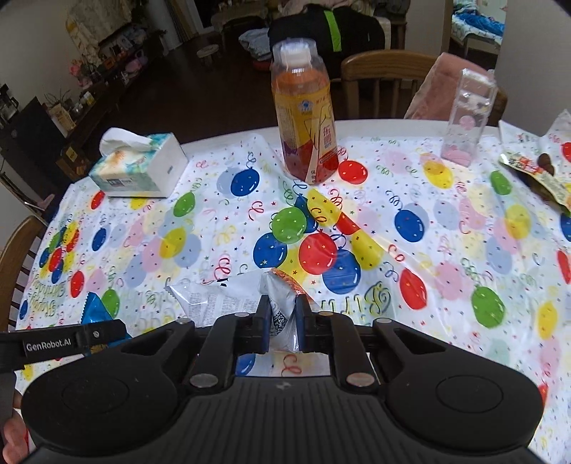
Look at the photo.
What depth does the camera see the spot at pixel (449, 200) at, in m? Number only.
0.305

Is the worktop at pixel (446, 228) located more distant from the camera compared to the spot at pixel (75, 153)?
nope

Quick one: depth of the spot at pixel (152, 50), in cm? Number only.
290.6

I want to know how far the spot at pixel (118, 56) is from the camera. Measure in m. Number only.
2.339

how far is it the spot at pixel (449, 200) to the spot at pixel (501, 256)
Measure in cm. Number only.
10.4

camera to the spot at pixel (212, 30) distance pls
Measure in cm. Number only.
337.9

